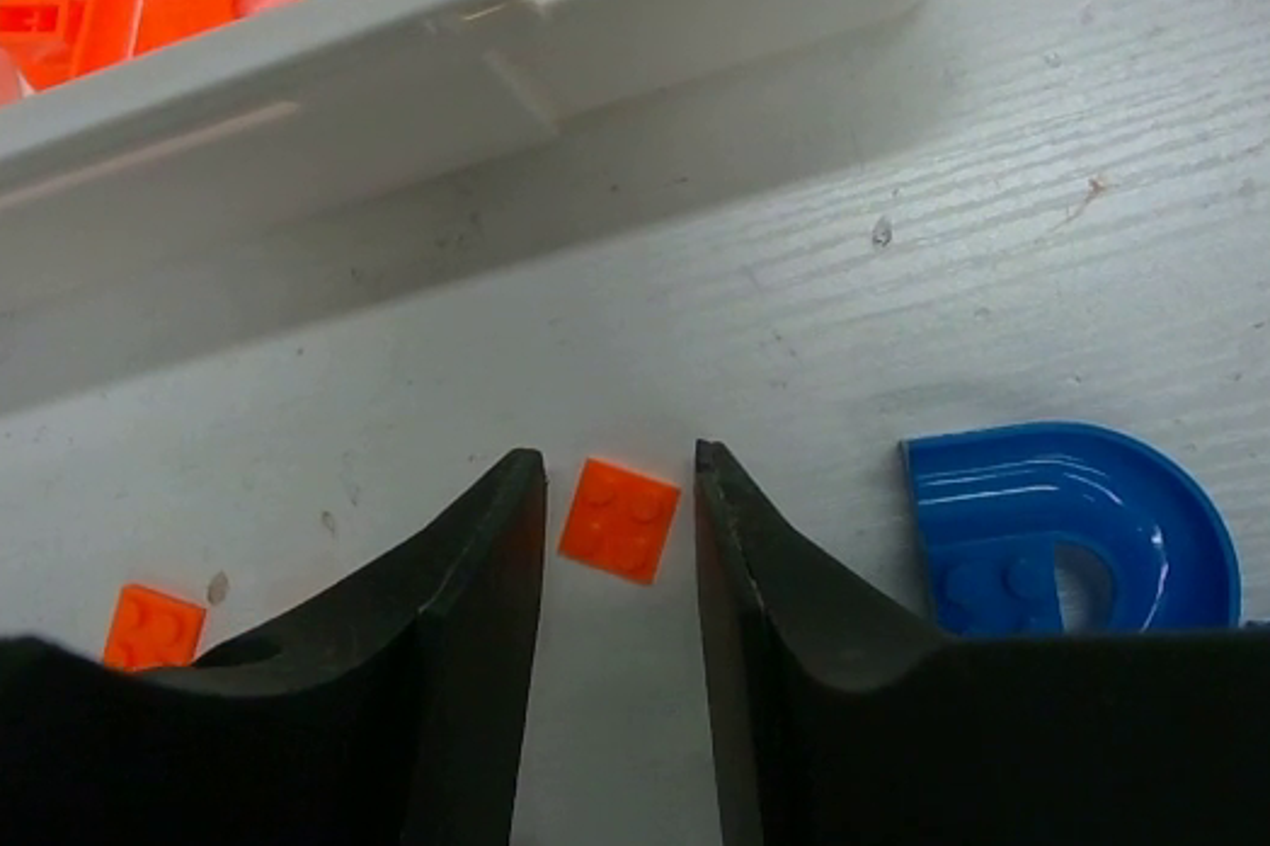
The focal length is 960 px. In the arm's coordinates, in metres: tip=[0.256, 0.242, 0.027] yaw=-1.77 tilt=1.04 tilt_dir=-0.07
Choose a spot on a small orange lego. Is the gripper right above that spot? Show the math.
Small orange lego: at (624, 507)
Going straight down, the gripper lands at: (629, 468)
Gap right in the picture: about -0.001 m
Gap up in the picture: about -0.006 m
Picture right, in the arm's axes = (cos(yaw), sin(yaw)) = (cos(-1.77), sin(-1.77)) = (-0.198, -0.980)
Picture up, in the arm's axes = (-sin(yaw), cos(yaw)) = (0.980, -0.198)
Move = gap right * picture right + gap up * picture up = -0.001 * (-0.198, -0.980) + (-0.006) * (0.980, -0.198) = (-0.006, 0.002) m
Goal = tip + move = (0.256, 0.242) + (-0.006, 0.002) = (0.250, 0.244) m
Length of the move = sqrt((-0.006)^2 + 0.002^2) = 0.006 m
Lined up (within 0.02 m)? 0.006 < 0.02, so yes
